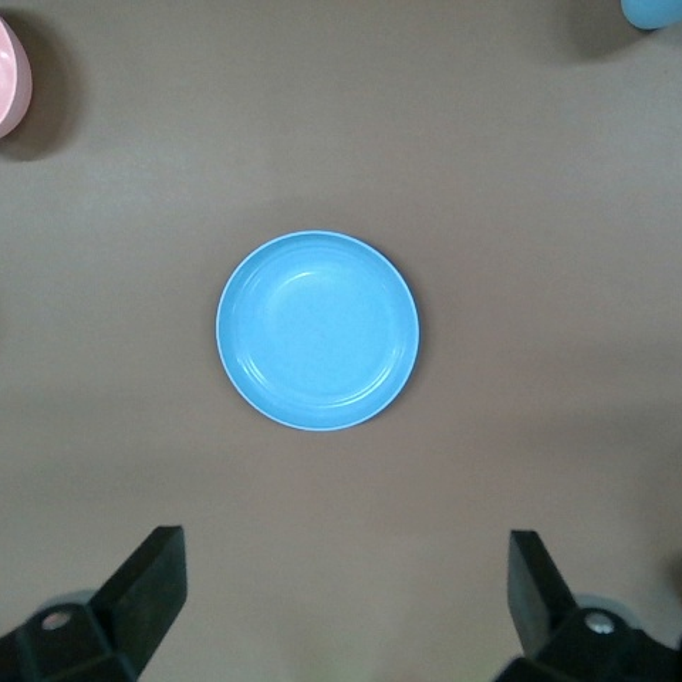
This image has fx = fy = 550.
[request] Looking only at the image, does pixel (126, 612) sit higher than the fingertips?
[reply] No.
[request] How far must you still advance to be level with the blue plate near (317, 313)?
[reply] Looks like 40.0 centimeters.
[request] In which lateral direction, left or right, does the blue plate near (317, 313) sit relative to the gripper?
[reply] Left, that's it.
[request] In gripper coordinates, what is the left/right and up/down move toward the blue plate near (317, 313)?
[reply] It's 5.7 centimeters to the left and 4.4 centimeters up in the gripper's frame.
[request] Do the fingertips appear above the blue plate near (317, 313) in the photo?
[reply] No.
